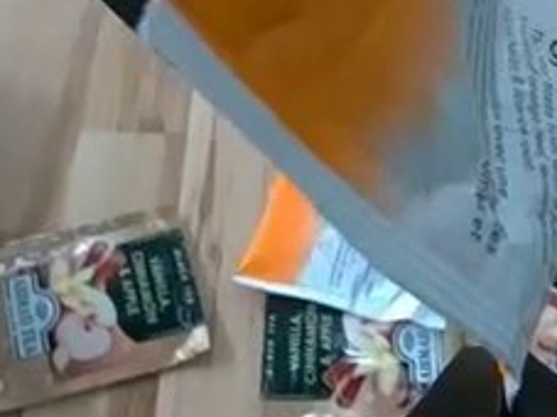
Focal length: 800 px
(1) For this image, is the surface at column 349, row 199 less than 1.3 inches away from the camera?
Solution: no
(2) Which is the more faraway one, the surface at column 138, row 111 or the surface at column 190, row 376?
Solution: the surface at column 138, row 111
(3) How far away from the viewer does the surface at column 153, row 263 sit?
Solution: about 12.4 inches
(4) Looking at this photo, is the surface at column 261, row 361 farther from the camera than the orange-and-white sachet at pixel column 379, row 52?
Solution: yes
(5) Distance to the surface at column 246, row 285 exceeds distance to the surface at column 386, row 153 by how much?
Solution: about 9.1 inches
